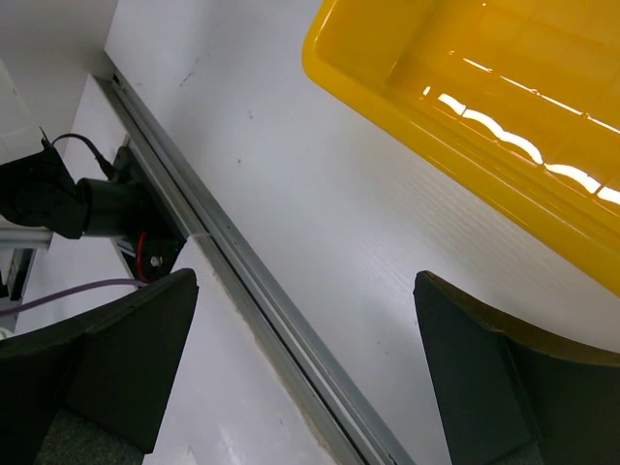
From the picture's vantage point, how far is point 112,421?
9.0 centimetres

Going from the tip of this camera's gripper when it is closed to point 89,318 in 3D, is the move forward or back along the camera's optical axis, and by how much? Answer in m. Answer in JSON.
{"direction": "back", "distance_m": 0.056}

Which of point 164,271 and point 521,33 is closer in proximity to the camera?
point 521,33

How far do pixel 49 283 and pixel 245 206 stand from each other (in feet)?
1.788

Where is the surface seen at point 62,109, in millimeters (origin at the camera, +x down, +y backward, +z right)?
(-187, -586, -399)

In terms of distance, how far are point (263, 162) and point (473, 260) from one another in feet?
0.605

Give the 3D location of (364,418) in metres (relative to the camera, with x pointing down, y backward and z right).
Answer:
(0.117, -0.236, 0.029)

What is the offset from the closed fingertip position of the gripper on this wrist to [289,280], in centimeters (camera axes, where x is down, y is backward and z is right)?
(1.9, -13.5, -1.6)

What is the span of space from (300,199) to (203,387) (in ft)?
0.647

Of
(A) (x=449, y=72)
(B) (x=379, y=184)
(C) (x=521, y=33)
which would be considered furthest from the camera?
(B) (x=379, y=184)

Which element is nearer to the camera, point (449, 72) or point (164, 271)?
point (449, 72)

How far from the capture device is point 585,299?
0.541 feet

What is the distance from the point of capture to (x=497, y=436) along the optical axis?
81mm

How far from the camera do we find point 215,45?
369 mm

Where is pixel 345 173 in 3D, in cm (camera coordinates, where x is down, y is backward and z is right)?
(-3.7, -25.5, 1.8)

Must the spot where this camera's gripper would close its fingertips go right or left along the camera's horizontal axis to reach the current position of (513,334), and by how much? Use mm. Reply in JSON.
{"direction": "right", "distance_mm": 49}

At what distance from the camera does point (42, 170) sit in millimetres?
324

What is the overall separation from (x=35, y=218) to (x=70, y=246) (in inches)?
12.23

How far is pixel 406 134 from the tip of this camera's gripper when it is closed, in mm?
74

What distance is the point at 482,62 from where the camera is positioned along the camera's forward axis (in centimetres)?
19.9

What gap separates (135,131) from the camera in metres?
0.487

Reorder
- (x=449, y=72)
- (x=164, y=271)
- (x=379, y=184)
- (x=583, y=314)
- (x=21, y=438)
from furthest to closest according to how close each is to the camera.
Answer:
(x=164, y=271) → (x=379, y=184) → (x=449, y=72) → (x=583, y=314) → (x=21, y=438)

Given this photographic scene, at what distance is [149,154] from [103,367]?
418 mm

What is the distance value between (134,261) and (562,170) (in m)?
0.426

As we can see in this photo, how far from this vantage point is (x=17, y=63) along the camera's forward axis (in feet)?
1.708

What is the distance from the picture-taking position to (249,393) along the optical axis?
0.298m

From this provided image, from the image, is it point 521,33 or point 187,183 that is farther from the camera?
point 187,183
